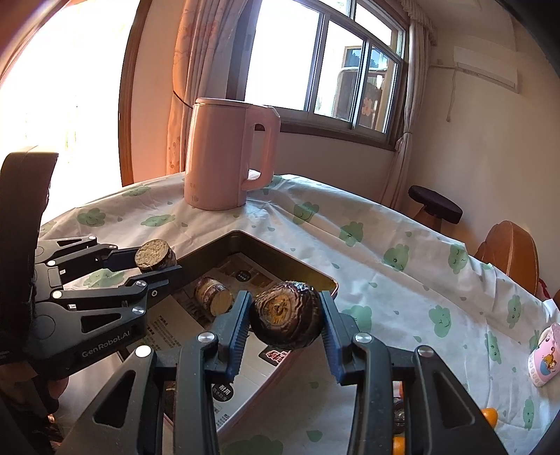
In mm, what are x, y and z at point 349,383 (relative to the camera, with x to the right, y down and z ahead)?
(24, 51, 62)

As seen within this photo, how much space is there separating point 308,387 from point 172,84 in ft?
3.709

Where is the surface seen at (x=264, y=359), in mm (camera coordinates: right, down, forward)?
(-16, 110, 177)

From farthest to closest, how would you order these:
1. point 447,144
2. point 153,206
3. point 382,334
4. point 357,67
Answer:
1. point 447,144
2. point 357,67
3. point 153,206
4. point 382,334

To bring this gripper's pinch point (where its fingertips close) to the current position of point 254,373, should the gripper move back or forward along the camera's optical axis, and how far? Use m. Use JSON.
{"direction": "forward", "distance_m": 0.034}

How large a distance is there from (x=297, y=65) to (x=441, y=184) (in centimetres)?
187.5

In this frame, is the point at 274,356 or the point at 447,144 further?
the point at 447,144

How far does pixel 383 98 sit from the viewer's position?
5.331ft

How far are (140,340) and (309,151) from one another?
57.57 inches

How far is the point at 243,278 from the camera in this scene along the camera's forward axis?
26.3cm

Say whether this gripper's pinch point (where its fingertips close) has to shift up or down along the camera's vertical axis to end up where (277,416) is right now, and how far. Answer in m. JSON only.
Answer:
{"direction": "down", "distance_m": 0.107}

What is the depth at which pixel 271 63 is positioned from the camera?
976 millimetres

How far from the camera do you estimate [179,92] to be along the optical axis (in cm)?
70.1

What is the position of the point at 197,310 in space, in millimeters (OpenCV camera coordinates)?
(-91, 75, 210)

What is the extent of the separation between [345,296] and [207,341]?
22.0cm

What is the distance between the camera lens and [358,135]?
1.567 m

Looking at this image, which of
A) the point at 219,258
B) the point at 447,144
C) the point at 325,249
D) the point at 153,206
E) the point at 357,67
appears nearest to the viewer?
the point at 219,258

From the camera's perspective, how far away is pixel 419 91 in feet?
4.709

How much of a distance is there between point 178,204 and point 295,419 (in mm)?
419

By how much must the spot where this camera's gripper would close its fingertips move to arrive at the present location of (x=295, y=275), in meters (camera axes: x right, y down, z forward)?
(0.014, 0.003, 0.121)

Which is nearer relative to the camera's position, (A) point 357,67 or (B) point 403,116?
(A) point 357,67

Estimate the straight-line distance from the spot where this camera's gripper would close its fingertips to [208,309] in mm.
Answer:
105

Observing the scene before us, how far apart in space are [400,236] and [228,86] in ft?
3.515

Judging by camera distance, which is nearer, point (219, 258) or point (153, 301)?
point (153, 301)

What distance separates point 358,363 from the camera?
0.065 m

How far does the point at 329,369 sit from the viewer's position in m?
0.176

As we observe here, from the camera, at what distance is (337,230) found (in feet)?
1.197
